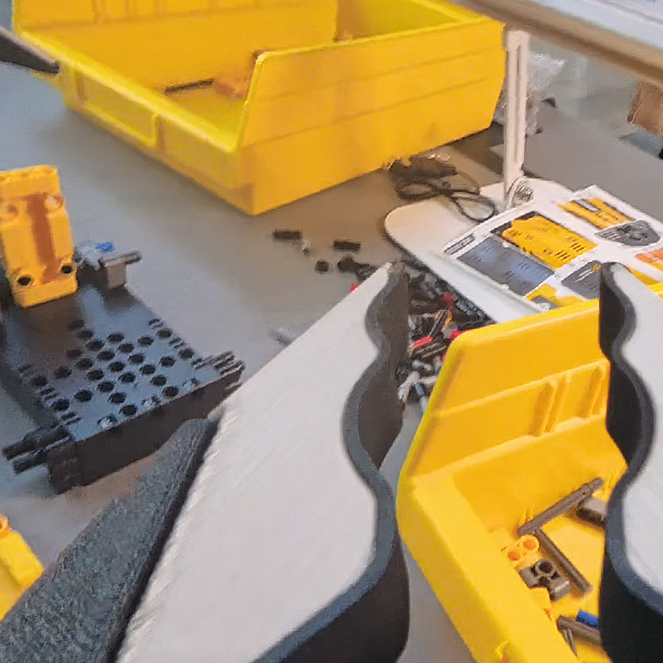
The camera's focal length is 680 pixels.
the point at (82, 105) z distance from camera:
47.9cm
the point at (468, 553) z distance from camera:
19.9cm
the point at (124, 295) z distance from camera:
33.6cm
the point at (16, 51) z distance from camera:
33.8cm
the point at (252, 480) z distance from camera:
8.8cm
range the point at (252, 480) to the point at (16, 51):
30.9cm
